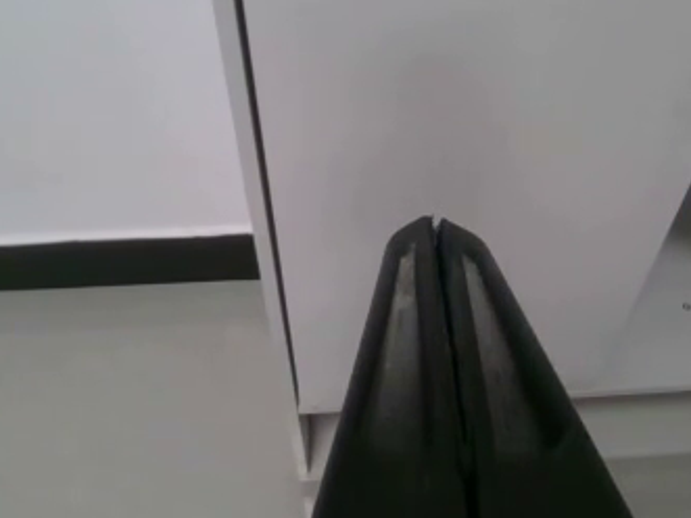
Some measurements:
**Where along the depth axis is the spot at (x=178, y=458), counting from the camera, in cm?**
57.1

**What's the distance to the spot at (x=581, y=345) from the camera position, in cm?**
43.1

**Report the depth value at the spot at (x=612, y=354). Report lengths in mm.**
478

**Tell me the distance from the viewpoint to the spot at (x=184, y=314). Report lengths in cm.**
65.0

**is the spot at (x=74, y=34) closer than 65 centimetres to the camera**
yep

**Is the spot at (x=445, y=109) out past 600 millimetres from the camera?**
nope

